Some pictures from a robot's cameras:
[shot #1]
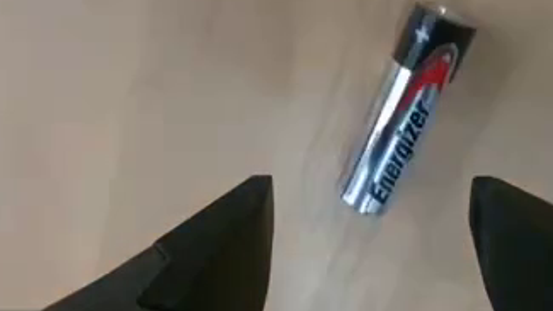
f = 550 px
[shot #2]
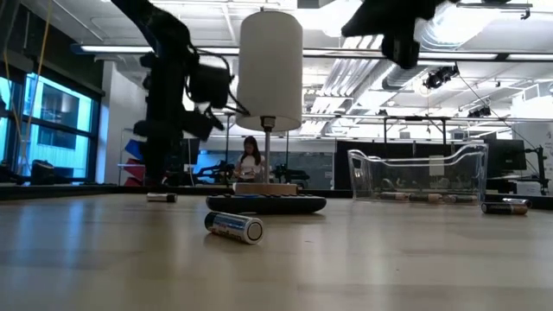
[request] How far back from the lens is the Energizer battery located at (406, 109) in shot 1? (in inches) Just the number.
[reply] 4.9
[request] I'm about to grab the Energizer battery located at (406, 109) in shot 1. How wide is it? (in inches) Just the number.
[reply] 0.5
